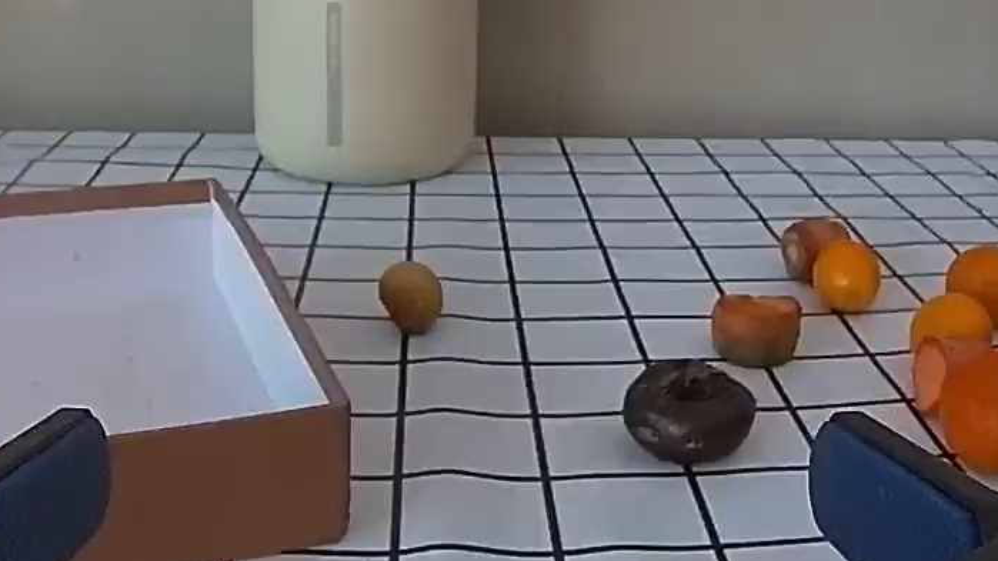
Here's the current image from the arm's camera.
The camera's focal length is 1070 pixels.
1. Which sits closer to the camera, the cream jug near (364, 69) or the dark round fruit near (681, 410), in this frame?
The dark round fruit is closer to the camera.
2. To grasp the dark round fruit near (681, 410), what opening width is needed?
It's about 4.2 cm across.
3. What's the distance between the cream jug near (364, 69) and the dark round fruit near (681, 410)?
Best guess: 31.6 cm.
